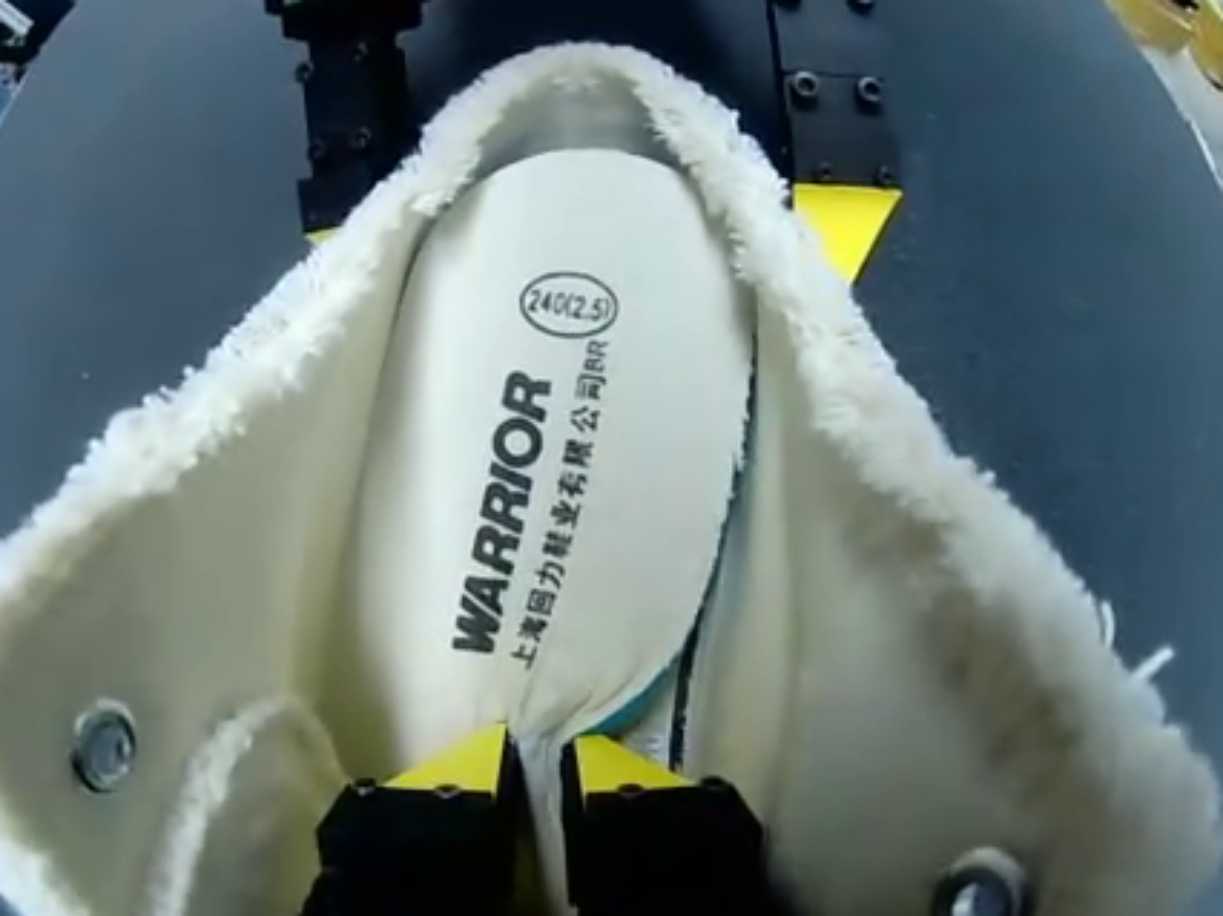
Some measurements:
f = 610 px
<question>To grasp the white printed insole, what opening width is needed in centimetres? No need to be exact.</question>
<answer>6 centimetres</answer>
<question>How much distance separates the camera from the white printed insole in centimetres? No need to be exact.</question>
<answer>10 centimetres</answer>
